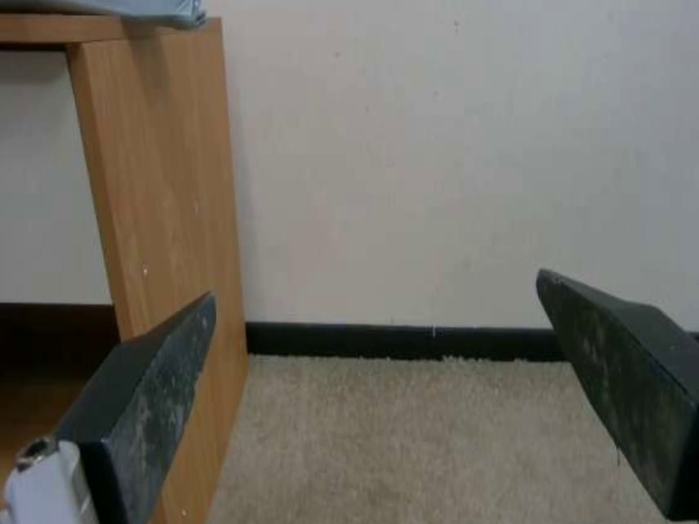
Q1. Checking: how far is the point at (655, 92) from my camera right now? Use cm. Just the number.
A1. 62.8

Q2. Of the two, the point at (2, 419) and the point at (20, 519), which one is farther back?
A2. point at (2, 419)

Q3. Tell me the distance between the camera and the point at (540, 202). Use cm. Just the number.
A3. 69.2

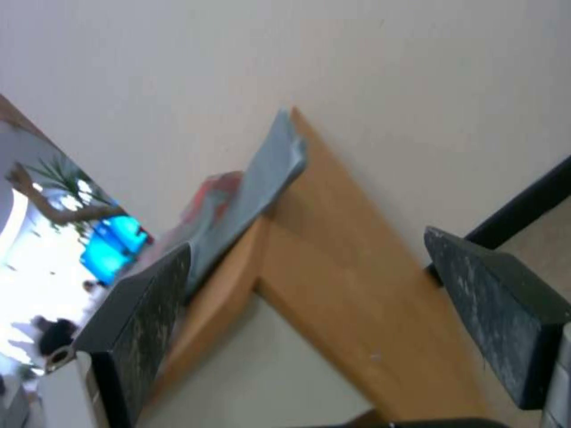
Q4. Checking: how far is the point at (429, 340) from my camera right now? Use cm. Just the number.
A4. 44.4

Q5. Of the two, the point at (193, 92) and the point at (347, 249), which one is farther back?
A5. point at (193, 92)

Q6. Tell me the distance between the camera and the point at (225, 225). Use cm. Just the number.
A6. 29.7

